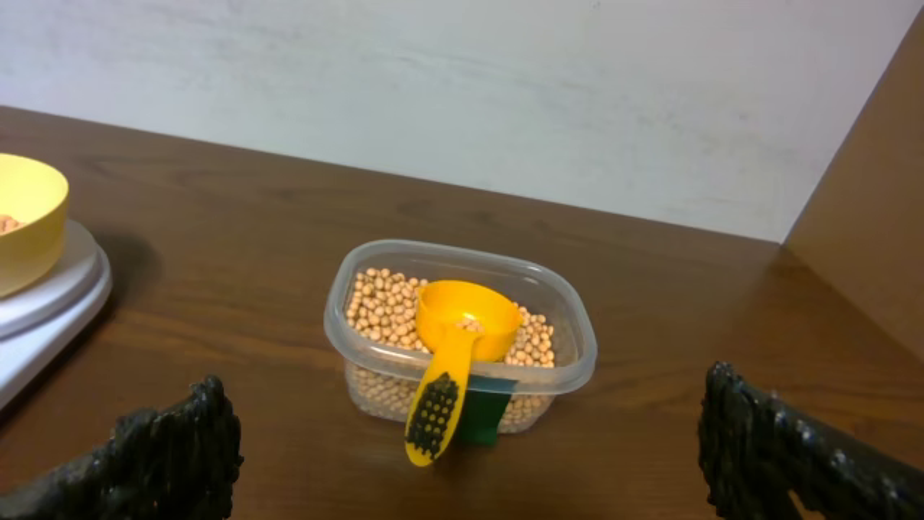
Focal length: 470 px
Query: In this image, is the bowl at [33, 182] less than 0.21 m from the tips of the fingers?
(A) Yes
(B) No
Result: (B)
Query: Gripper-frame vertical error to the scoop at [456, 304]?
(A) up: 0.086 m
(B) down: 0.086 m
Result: (B)
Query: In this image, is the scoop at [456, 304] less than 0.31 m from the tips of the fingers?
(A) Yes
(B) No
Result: (A)
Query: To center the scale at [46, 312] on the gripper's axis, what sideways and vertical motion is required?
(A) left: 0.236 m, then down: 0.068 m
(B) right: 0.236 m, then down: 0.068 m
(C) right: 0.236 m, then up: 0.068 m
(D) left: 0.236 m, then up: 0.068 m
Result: (A)
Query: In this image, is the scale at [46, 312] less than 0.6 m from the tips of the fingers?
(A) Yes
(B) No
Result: (A)
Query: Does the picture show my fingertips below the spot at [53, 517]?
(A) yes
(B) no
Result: (B)
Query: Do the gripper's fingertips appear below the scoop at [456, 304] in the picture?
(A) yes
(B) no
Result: (A)
